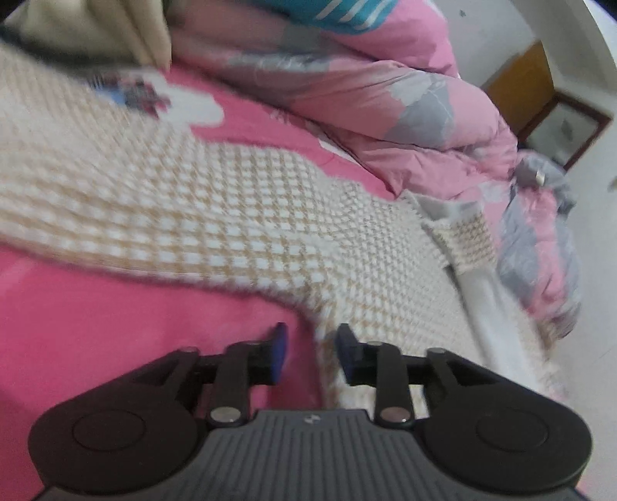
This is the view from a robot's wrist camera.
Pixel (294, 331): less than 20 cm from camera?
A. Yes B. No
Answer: A.
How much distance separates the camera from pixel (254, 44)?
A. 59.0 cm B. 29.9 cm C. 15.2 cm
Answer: B.
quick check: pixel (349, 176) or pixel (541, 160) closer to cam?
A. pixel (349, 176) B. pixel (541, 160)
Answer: A.
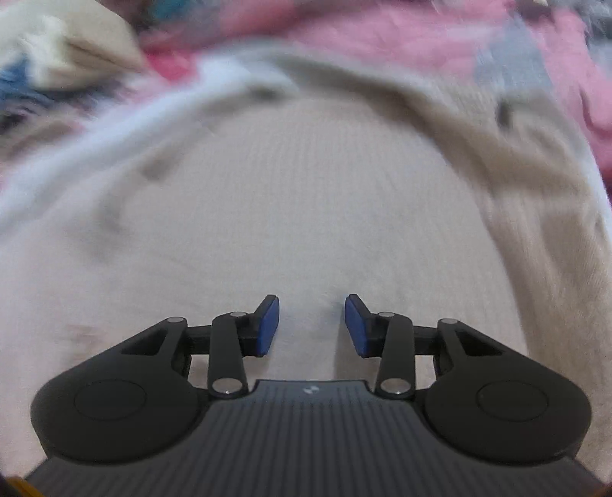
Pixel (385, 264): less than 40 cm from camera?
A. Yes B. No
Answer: A.
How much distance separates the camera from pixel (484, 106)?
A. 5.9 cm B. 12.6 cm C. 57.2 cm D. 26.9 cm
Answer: D.
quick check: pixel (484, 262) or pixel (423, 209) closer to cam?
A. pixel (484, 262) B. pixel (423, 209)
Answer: A.
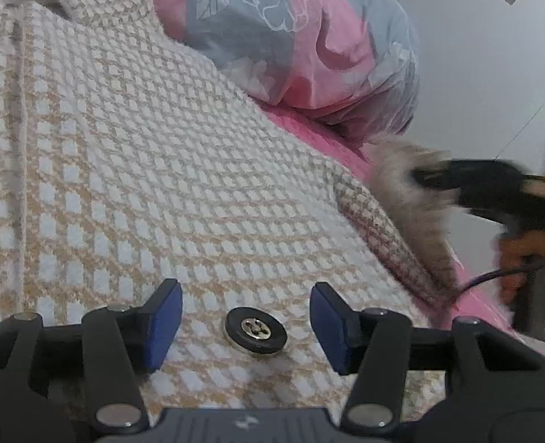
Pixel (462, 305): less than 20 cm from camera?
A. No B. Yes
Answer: A.
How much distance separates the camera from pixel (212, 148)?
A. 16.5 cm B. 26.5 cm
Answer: B.
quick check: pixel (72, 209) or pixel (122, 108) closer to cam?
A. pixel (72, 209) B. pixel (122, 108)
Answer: A.
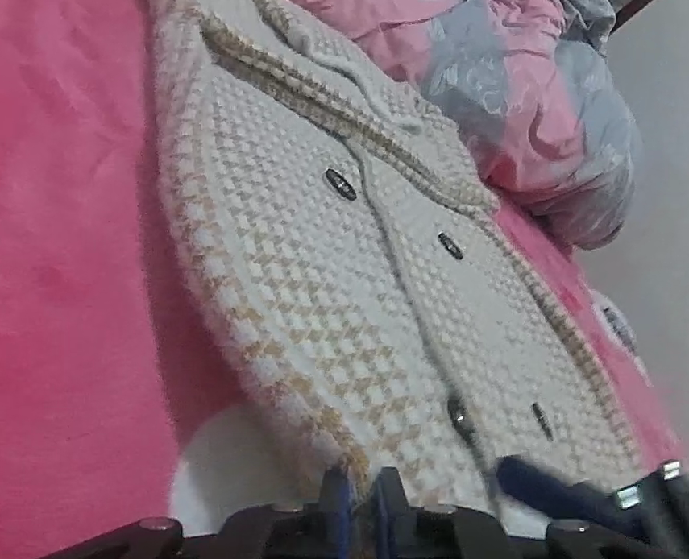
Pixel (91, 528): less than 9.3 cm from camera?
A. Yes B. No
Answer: B.
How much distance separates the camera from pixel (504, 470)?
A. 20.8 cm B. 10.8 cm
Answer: A.
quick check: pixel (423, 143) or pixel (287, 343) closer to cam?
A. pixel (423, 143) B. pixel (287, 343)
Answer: B.
